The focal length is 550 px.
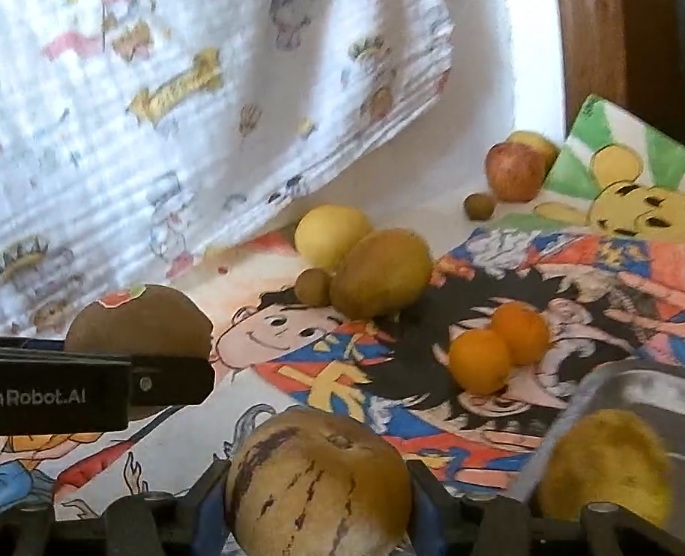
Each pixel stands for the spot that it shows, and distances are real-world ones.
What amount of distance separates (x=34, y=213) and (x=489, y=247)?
0.341m

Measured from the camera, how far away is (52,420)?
124mm

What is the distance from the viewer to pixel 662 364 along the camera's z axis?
0.267 metres

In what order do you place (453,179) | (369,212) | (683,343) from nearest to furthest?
(683,343), (369,212), (453,179)

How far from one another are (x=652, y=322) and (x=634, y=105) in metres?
0.346

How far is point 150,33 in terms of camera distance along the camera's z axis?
1.027ft

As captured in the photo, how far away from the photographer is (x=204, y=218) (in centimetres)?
38.3

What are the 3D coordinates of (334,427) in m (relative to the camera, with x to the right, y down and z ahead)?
(-0.002, 0.034, 0.123)

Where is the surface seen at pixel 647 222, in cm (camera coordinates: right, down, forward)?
(28.7, -5.8, 47.2)

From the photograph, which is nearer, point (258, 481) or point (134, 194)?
point (258, 481)

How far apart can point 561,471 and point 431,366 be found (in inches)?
5.39

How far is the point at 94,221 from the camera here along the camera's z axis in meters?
0.326

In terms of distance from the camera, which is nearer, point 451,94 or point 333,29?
point 333,29

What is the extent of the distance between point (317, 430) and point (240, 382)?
7.41 inches

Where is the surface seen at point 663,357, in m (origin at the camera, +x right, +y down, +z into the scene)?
(0.192, 0.042, 0.293)

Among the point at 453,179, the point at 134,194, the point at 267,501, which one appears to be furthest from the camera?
the point at 453,179

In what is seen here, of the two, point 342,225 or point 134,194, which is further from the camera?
point 342,225

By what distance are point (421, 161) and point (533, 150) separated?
11.9 centimetres

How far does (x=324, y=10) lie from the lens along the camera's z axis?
41.3 centimetres

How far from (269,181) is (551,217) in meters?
0.267

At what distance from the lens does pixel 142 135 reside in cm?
33.1

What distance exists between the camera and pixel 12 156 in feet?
0.919

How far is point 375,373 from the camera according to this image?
314mm
